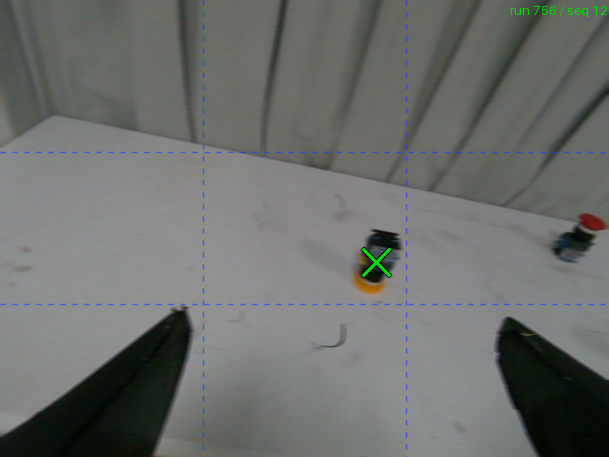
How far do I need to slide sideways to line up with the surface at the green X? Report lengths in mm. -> Right: 74 mm.
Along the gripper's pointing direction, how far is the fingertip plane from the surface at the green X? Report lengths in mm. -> 287 mm.
